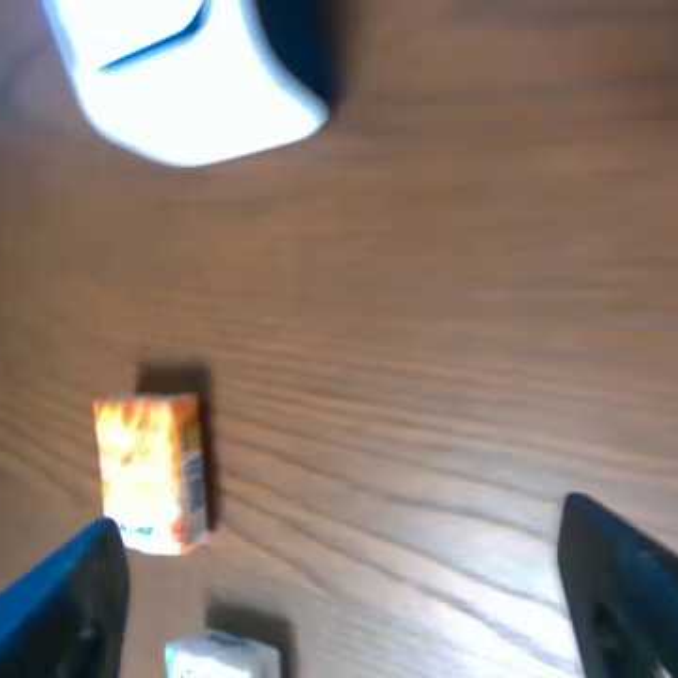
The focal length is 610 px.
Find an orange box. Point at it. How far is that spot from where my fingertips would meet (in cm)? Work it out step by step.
Where the fingertips would meet: pixel (324, 560), depth ~ 9.5 cm
Orange box: pixel (149, 424), depth ~ 28.1 cm
Ahead = object depth - fingertip depth = 28.1 - 9.5 = 18.6 cm
Right of the fingertips ~ -8.1 cm
Down from the fingertips ~ 0.6 cm
Distance = sqrt(ahead**2 + right**2 + down**2) = sqrt(18.6**2 + (-8.1)**2 + 0.6**2) = 20.3 cm
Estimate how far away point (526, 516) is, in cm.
22.1
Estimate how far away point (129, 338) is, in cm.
32.3
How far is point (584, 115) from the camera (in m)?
0.200
